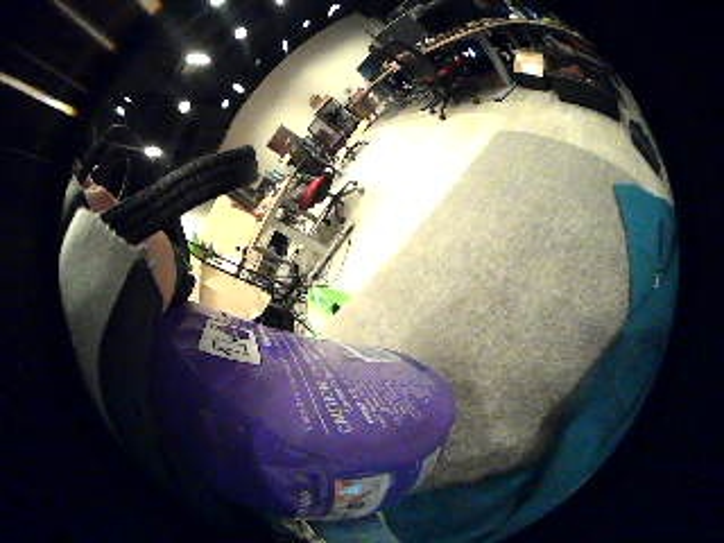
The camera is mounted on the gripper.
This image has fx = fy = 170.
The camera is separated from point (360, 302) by 23.9 centimetres.
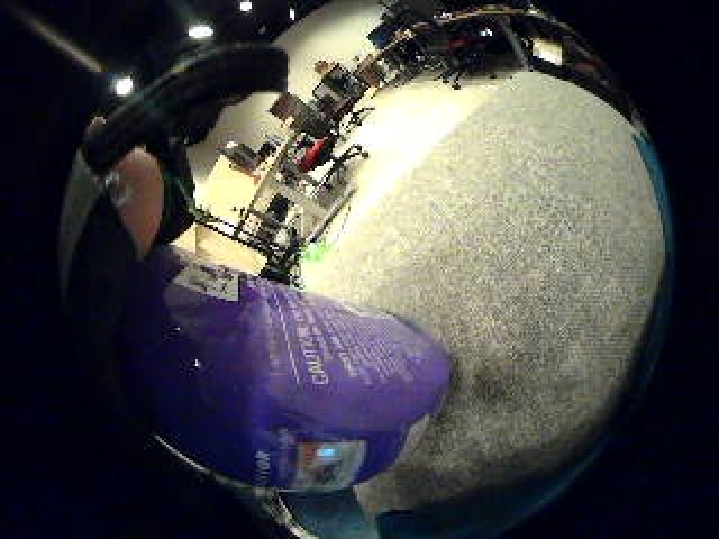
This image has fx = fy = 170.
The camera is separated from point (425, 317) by 9.8 centimetres.
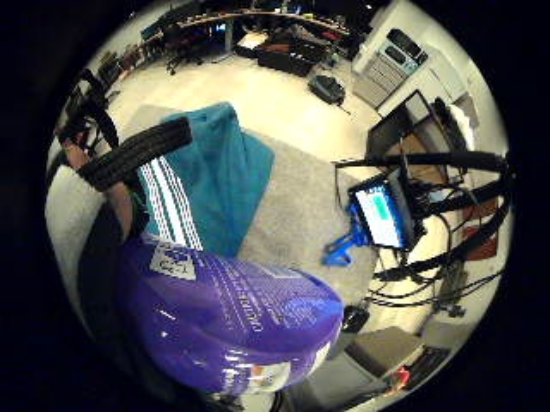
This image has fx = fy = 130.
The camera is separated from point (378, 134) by 92.5 centimetres.
